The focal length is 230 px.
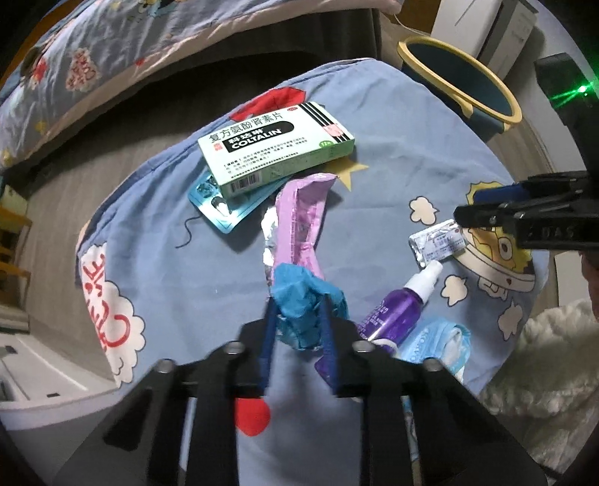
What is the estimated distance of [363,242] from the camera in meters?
0.188

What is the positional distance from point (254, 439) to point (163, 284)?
154mm

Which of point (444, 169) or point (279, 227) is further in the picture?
point (444, 169)

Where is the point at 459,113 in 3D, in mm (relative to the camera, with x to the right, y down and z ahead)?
(225, -188, 225)

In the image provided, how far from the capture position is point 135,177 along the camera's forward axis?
0.197m

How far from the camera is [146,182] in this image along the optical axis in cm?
19.3

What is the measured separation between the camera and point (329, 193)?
201 mm

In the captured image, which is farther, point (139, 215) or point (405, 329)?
point (139, 215)

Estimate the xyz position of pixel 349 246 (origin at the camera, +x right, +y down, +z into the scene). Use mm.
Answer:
(41, -1, 187)

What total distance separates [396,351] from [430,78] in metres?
0.343

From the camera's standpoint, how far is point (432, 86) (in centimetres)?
23.0

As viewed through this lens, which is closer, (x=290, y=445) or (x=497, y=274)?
(x=290, y=445)

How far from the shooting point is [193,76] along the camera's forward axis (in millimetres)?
596

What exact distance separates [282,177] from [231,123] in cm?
9.6

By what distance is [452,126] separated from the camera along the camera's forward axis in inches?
8.63

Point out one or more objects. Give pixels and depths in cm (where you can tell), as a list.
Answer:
- blue face mask [442,344]: 12.3 cm
- crumpled blue glove [306,298]: 11.7 cm
- purple wrapper [299,224]: 17.3 cm
- bed [150,41]
- teal blister pack [219,208]: 17.7 cm
- purple spray bottle [397,310]: 14.8 cm

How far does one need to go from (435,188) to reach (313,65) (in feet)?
2.211

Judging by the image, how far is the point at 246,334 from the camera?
0.088 meters
